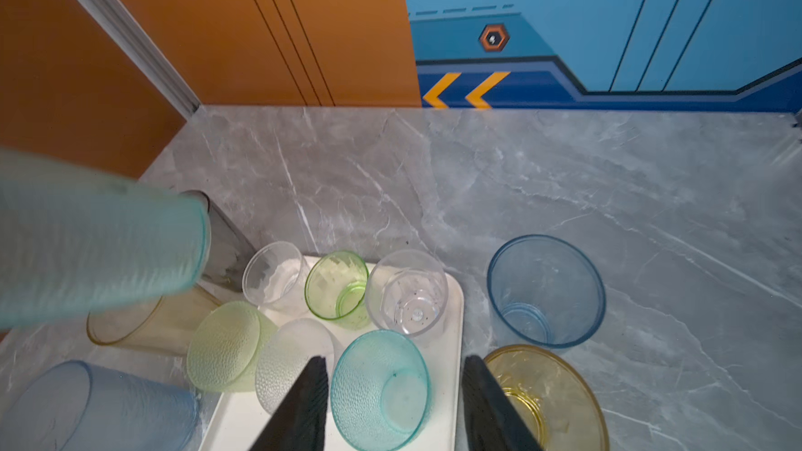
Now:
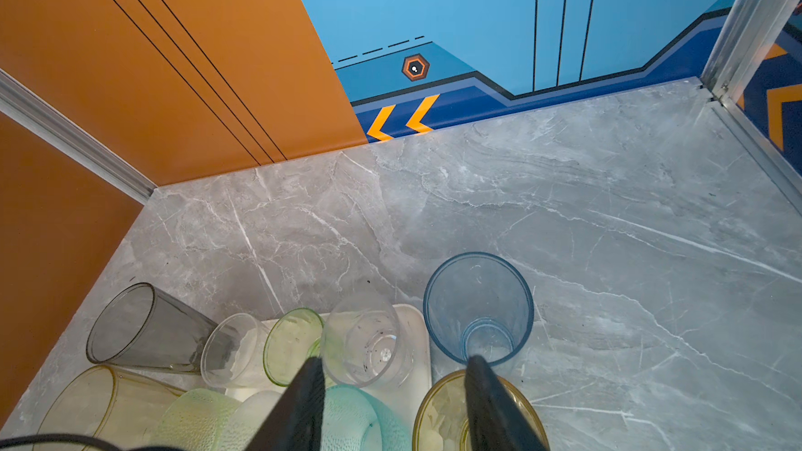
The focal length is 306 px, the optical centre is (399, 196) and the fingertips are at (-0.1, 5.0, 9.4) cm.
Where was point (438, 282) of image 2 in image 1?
[501, 256]
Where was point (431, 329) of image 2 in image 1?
[493, 299]
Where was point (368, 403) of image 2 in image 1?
[402, 352]
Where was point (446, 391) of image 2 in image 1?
[509, 359]
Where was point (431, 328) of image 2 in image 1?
[492, 298]
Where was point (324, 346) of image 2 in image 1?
[367, 290]
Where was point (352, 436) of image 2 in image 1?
[377, 381]
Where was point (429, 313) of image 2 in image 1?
[491, 284]
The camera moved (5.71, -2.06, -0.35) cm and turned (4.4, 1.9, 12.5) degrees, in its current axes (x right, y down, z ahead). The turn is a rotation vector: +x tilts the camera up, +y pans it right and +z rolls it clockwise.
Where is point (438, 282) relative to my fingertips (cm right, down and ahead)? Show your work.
Match in image 1: (501, 256)
Lens distortion: small
Without the rotation = (501, 256) rotated by (-4.4, -1.9, -12.5) degrees = (504, 257)
Shift in x = 504 - 438 = 66 px
Pixels from centre = 504 - 399 = 105 px
Depth = (focal length · move right - pixels from centre · move ahead) / shift = (306 · 5.71 - 105 · (-0.35)) / 66 = (1747.26 - (-36.75)) / 66 = 1784.01 / 66 = 27.0 cm
Right of the camera ≈ 3.5 cm
Down from the camera ≈ 7.1 cm
From the fingertips = (right, down, depth) - fingertips = (3.5, 7.1, 27.0) - (-0.1, 5.0, 9.4) = (3.6, 2.1, 17.6) cm
Would the fingertips close on that exact spot? no
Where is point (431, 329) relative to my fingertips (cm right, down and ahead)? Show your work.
Match in image 1: (493, 299)
Lens distortion: small
Without the rotation = (493, 299) rotated by (-4.4, -1.9, -12.5) degrees = (507, 302)
Shift in x = 507 - 431 = 76 px
Pixels from centre = 507 - 399 = 108 px
Depth = (focal length · move right - pixels from centre · move ahead) / shift = (306 · 5.71 - 108 · (-0.35)) / 76 = (1747.26 - (-37.8)) / 76 = 1785.06 / 76 = 23.5 cm
Right of the camera ≈ 2.5 cm
Down from the camera ≈ 9.6 cm
From the fingertips = (right, down, depth) - fingertips = (2.5, 9.6, 23.5) - (-0.1, 5.0, 9.4) = (2.6, 4.6, 14.1) cm
Would the fingertips close on that exact spot? no
